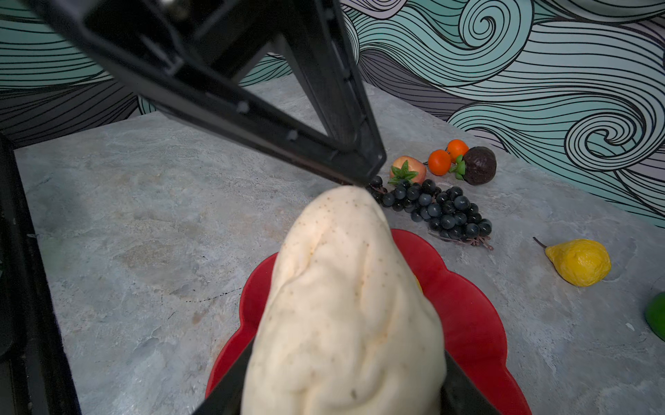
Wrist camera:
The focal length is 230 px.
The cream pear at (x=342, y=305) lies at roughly 6.0 centimetres from the camera.
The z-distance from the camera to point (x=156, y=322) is 24.0 centimetres.
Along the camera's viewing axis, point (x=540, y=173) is 47.7 centimetres out.
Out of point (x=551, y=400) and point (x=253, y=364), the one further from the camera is point (x=551, y=400).
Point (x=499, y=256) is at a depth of 33.6 centimetres.
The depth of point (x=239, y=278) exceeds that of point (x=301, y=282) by 21.0 centimetres.
